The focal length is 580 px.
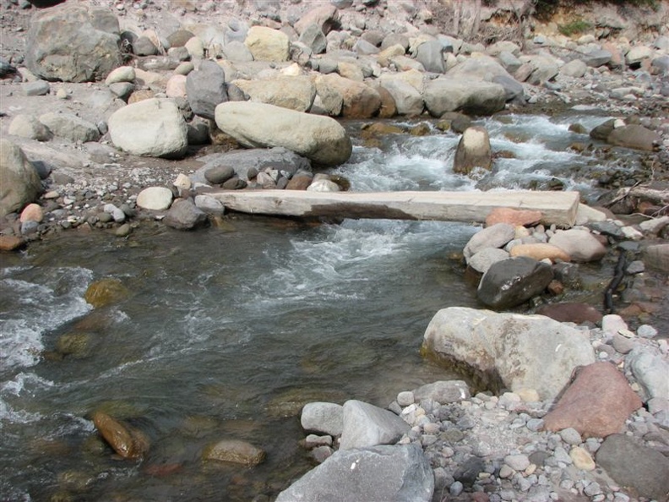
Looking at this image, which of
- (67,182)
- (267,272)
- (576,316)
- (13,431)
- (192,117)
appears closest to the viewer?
(13,431)

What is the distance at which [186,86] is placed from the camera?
10.8m

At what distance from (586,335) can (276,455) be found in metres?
2.56

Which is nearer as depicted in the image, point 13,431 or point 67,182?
point 13,431

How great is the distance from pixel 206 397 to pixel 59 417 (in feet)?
3.66

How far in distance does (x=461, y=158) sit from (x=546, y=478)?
7457 millimetres

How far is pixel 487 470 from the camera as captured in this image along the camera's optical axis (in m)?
3.50

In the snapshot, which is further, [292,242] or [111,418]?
[292,242]

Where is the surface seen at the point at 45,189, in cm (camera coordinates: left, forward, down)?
(422, 848, -89)

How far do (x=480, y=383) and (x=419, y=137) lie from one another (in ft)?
26.3

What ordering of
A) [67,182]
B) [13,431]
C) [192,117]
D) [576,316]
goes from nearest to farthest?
[13,431] < [576,316] < [67,182] < [192,117]

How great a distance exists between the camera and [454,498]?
3.30m

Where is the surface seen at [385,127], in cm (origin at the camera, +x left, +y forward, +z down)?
(-108, 1233, -263)

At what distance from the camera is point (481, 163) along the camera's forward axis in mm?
10062

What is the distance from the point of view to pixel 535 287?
6.15 meters

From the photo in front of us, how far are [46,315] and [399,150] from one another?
731 centimetres

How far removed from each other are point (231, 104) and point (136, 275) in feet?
14.1

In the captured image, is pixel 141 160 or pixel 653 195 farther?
pixel 141 160

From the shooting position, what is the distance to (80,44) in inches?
472

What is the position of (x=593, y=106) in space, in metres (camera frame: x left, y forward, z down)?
(-6.72, 15.09, -3.74)

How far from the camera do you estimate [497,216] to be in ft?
24.7

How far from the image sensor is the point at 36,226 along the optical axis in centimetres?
779

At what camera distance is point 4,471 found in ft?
13.0
